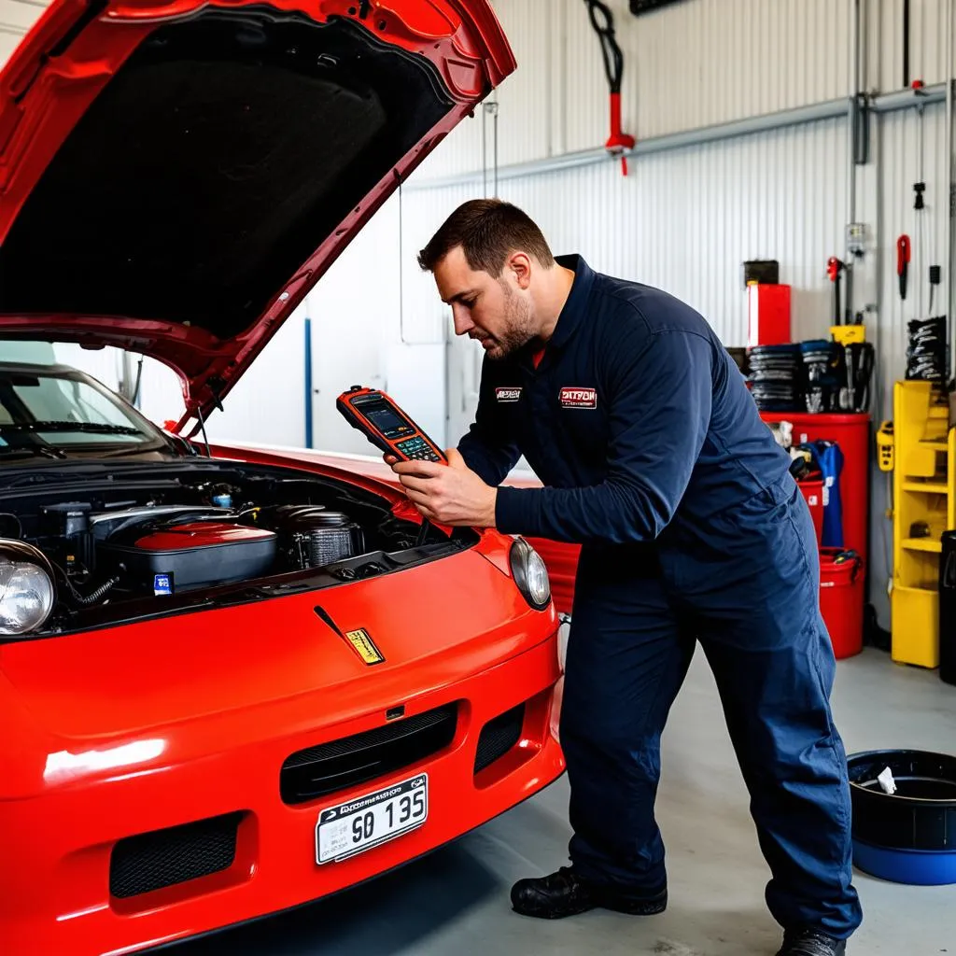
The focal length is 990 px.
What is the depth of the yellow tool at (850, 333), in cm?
499.2
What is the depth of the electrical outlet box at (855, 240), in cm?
524.2
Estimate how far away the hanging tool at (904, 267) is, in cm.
505.5
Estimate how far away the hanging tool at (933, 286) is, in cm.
494.9
